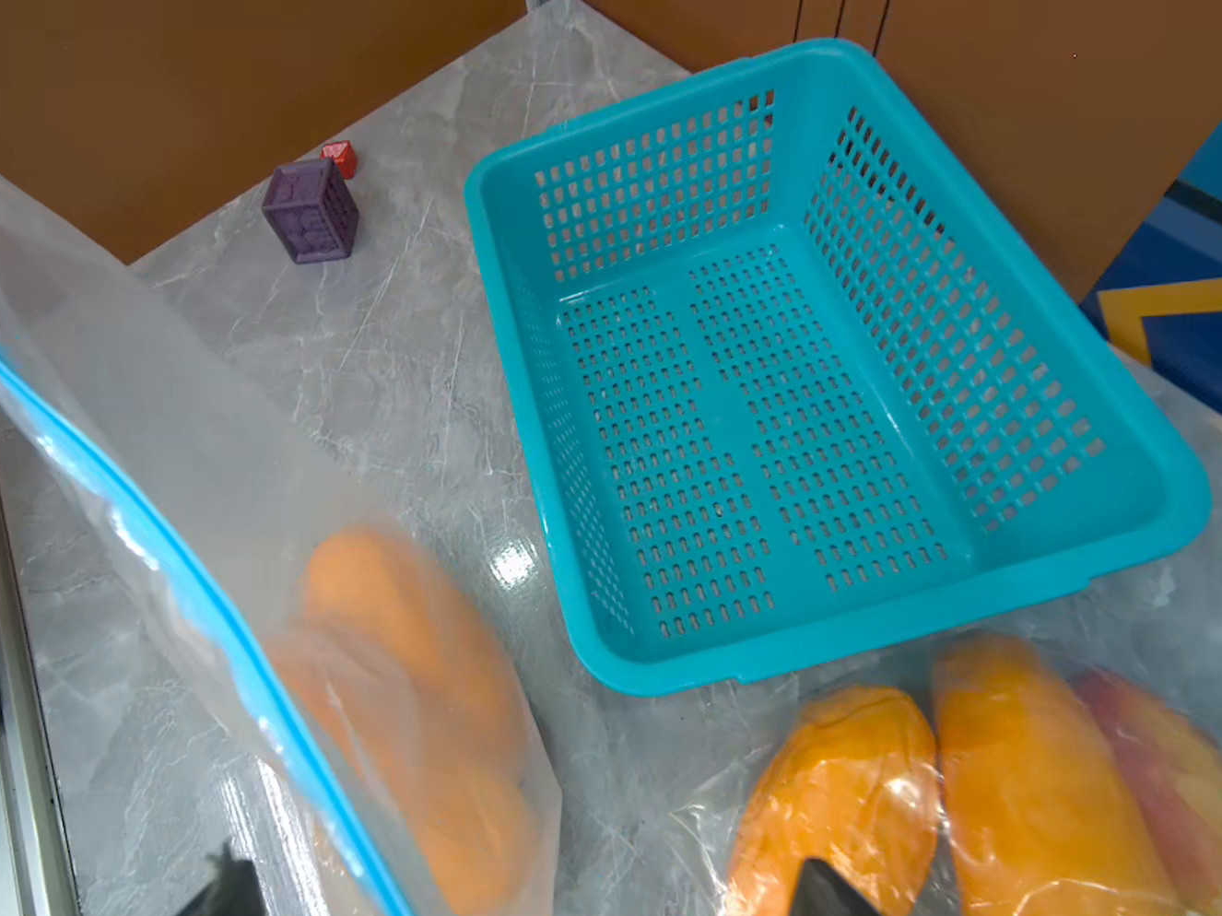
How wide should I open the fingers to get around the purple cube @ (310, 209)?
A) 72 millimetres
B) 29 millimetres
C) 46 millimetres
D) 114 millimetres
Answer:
A
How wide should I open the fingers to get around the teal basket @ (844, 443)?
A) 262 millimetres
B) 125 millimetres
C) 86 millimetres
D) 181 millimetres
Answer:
A
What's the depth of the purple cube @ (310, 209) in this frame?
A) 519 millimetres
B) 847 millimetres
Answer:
A
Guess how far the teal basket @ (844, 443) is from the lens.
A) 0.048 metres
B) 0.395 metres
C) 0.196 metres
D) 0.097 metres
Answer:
B
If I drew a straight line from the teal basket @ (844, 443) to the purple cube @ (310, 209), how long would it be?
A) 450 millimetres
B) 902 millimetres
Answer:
A
